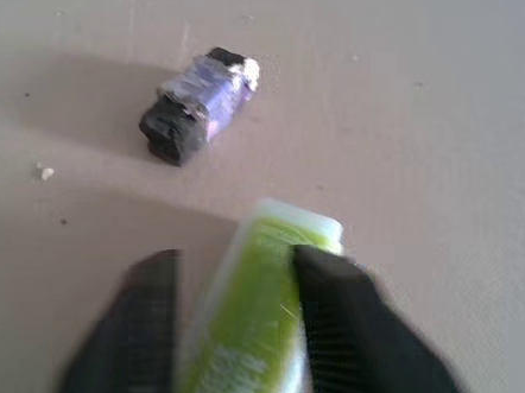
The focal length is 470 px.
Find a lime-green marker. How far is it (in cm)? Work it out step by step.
Pixel: (236, 391)
Edges: (197, 347), (300, 377)
Span in pixels = sqrt((300 - 197)^2 + (377 - 347)^2) = 107 px
Actual span: about 2.2 cm
Distance = focal length * actual span / span in pixels = 470 * 2.2 / 107 = 9.7 cm
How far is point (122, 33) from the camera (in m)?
0.176
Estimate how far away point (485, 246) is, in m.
0.129
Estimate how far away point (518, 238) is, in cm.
13.0
